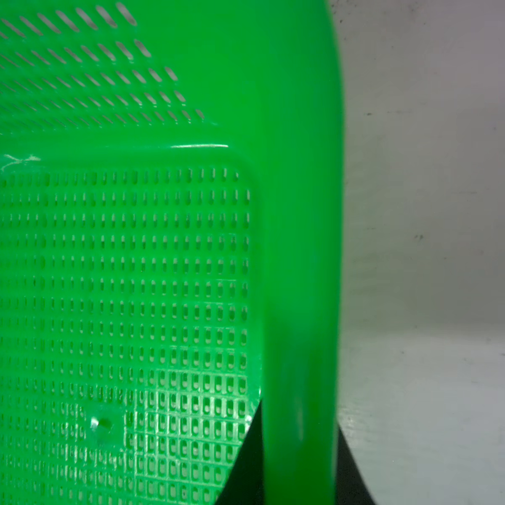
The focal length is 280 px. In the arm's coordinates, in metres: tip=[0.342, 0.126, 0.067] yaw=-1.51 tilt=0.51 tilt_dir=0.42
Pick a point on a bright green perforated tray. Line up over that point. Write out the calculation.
Bright green perforated tray: pixel (117, 148)
Spot straight below the gripper: (314, 356)
Offset right in the image ≈ -0.108 m
Offset up in the image ≈ 0.102 m
Image right, in the arm's axes = (cos(yaw), sin(yaw)) = (cos(-1.51), sin(-1.51)) = (0.061, -0.998)
Image up, in the arm's axes = (-sin(yaw), cos(yaw)) = (0.998, 0.061)
Move = offset right * image right + offset up * image up = -0.108 * (0.061, -0.998) + 0.102 * (0.998, 0.061) = (0.095, 0.114) m
Target = tip + move = (0.342, 0.126) + (0.095, 0.114) = (0.437, 0.240) m
Length of the move = sqrt(0.095^2 + 0.114^2) = 0.148 m
Lined up already (within 0.02 m)? 0.148 >= 0.02, so no
